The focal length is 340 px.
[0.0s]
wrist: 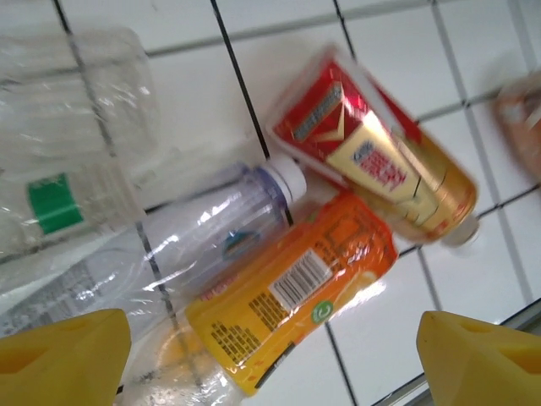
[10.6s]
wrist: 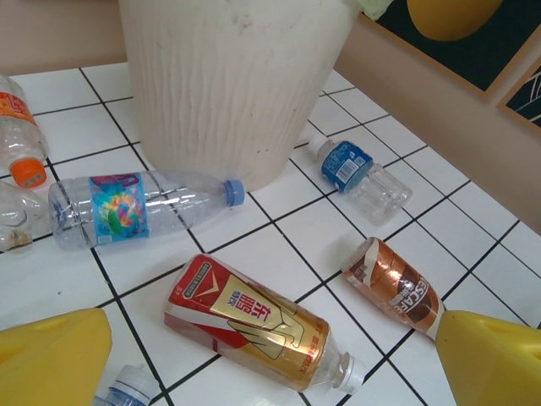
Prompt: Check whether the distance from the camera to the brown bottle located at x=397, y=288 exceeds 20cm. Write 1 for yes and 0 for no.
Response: 1

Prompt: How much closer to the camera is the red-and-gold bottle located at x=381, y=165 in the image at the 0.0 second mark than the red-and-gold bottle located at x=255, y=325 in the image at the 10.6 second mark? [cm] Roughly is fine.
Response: 8cm

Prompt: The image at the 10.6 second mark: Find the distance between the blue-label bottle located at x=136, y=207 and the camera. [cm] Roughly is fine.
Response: About 32cm

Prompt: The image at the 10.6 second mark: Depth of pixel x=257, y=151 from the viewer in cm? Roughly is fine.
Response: About 39cm

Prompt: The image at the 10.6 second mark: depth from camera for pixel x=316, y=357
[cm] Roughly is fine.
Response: About 27cm

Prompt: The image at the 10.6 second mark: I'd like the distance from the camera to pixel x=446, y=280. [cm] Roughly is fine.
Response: About 44cm

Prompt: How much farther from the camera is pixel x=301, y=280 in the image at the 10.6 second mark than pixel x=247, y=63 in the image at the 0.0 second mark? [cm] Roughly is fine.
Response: 14cm

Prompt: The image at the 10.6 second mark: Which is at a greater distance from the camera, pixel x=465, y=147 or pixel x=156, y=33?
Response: Pixel x=465, y=147

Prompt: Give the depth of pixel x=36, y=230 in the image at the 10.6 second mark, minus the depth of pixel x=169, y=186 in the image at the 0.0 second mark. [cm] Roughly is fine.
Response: 11cm

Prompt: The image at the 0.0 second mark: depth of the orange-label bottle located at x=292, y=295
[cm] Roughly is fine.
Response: About 18cm

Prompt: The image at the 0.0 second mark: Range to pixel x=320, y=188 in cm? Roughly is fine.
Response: About 25cm

